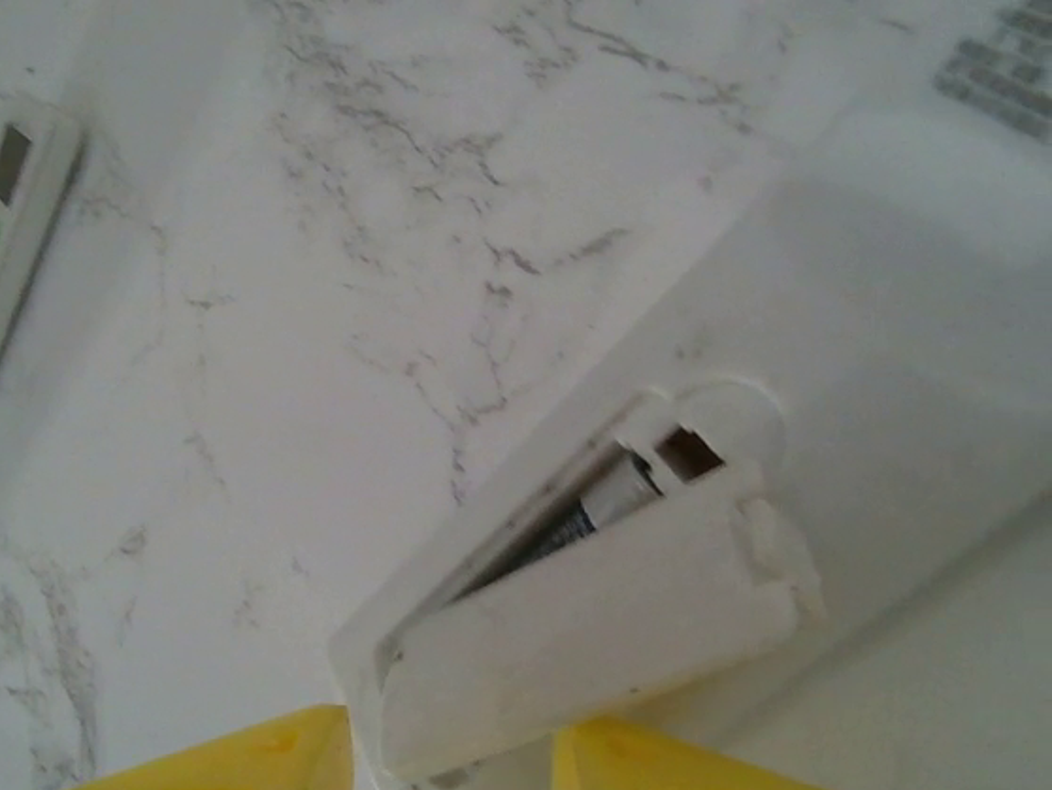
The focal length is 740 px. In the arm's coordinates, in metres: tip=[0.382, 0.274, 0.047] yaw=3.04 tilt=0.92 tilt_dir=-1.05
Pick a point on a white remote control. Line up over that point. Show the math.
White remote control: pixel (902, 378)
Spot straight below the gripper: (453, 745)
Offset right in the picture ≈ 0.054 m
Offset up in the picture ≈ 0.040 m
Picture right, in the arm's axes = (cos(yaw), sin(yaw)) = (cos(3.04), sin(3.04)) = (-0.995, 0.101)
Picture up, in the arm's axes = (-sin(yaw), cos(yaw)) = (-0.101, -0.995)
Move = offset right · picture right + offset up · picture up = 0.054 · (-0.995, 0.101) + 0.040 · (-0.101, -0.995) = (-0.058, -0.034) m
Target = tip + move = (0.382, 0.274) + (-0.058, -0.034) = (0.324, 0.240) m
Distance to move = √((-0.058)² + (-0.034)²) = 0.067 m
Lined up before the move (within 0.02 m)? 0.067 ≥ 0.02, so no
